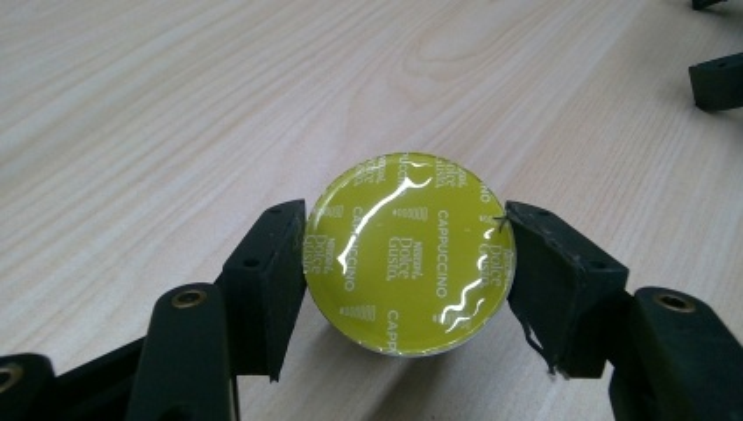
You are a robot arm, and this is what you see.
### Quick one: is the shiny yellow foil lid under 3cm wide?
no

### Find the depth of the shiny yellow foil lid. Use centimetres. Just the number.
8.1

